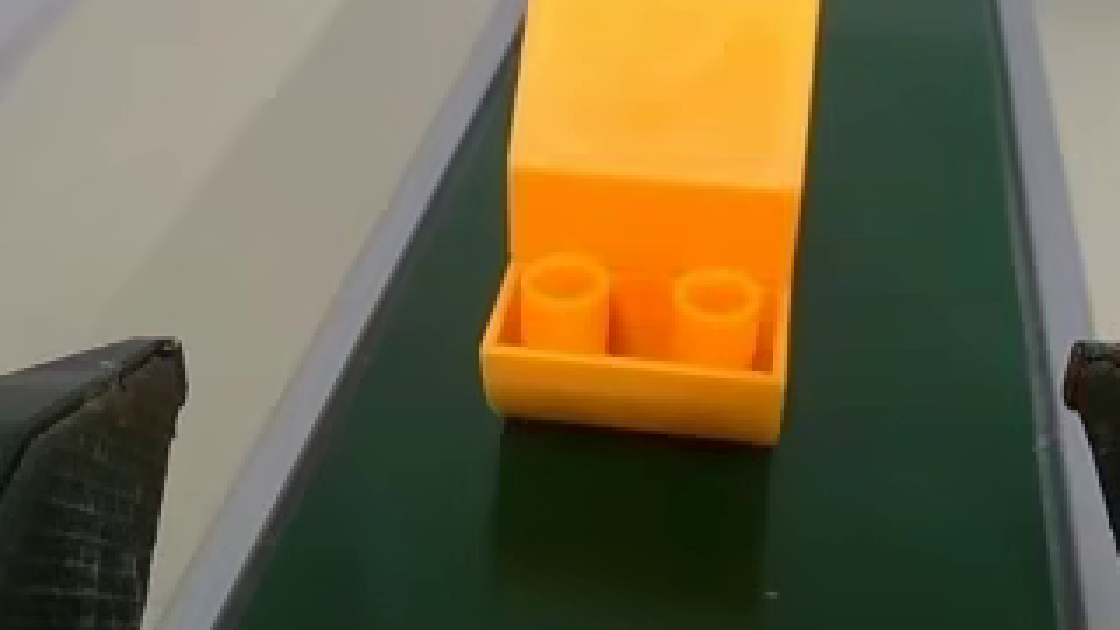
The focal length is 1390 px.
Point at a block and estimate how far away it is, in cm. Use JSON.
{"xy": [659, 169], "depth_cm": 14.0}
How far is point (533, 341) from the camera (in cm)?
14.5
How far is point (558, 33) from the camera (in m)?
0.147
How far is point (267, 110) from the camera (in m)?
0.380
